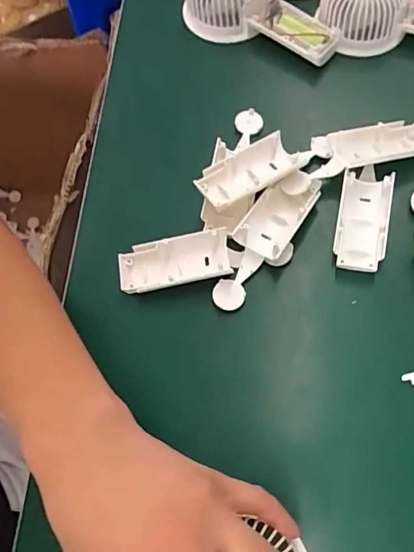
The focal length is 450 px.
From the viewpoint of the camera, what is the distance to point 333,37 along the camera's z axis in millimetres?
446

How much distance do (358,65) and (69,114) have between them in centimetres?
43.1

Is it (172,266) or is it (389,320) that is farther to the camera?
(172,266)

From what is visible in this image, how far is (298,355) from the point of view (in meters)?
0.342

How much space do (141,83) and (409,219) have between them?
337 millimetres

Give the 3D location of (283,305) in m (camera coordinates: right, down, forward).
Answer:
(0.063, 0.027, 0.350)

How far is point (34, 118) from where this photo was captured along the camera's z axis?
2.493 feet

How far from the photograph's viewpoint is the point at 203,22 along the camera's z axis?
497mm

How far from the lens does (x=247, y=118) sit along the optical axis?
43.9 centimetres

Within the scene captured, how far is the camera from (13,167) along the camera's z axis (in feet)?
2.715

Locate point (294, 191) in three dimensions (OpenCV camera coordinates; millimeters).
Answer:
(76, -63, 381)

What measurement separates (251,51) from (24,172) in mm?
480

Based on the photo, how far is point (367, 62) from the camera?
0.455 m

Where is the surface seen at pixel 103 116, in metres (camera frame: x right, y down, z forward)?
(-0.105, -0.164, 0.568)

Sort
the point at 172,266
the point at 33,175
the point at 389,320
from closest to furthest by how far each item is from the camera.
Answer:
the point at 389,320 → the point at 172,266 → the point at 33,175

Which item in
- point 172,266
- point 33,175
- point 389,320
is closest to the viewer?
point 389,320

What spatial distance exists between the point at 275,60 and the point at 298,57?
0.082 feet

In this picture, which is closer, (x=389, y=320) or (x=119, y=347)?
(x=389, y=320)

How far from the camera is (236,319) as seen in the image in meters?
0.356

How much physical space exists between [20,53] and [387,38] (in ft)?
1.568

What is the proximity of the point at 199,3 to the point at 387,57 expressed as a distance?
0.607 ft

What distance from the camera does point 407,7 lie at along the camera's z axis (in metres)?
0.435

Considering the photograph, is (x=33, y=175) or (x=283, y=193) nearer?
(x=283, y=193)
